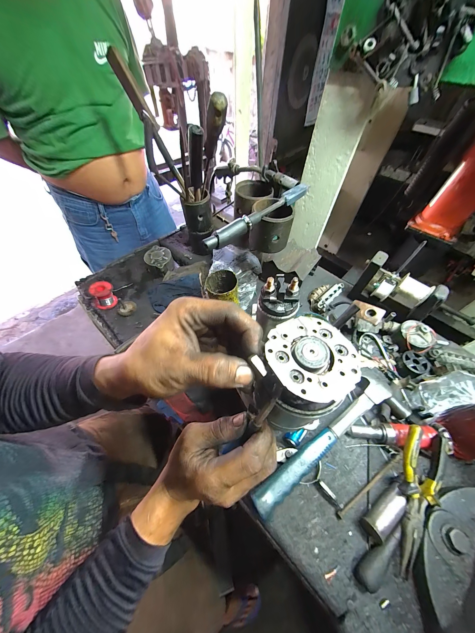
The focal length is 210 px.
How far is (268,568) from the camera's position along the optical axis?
0.886 meters

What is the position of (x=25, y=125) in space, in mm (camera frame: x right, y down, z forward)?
(-545, -490, 550)

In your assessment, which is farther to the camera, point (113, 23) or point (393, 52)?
point (113, 23)

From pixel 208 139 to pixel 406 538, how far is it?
0.705m

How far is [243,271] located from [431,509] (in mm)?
585

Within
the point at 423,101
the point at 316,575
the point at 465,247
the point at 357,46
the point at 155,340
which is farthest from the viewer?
the point at 465,247

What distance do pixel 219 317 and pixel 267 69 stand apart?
2091mm

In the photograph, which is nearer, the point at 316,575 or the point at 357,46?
the point at 316,575

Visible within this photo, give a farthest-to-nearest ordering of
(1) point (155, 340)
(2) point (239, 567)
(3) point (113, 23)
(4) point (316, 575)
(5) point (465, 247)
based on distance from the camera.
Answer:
(5) point (465, 247)
(2) point (239, 567)
(3) point (113, 23)
(4) point (316, 575)
(1) point (155, 340)

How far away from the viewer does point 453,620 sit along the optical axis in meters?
0.264

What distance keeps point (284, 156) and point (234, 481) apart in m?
2.309

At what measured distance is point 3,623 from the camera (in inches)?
6.56

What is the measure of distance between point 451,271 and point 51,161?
298.2 centimetres

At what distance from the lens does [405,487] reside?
0.327 metres

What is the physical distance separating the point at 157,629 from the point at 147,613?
0.041 m

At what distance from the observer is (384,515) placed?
324 millimetres

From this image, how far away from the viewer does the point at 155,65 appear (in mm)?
1713

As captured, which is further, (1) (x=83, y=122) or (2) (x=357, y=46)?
(1) (x=83, y=122)

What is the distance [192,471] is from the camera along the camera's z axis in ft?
0.658

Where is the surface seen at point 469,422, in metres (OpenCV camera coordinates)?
(0.392, 0.179, 0.362)

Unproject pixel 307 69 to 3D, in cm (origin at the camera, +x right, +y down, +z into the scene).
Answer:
(49.3, -175.2, 152.2)

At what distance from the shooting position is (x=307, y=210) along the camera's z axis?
73.7 centimetres

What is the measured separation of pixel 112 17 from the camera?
0.545 m
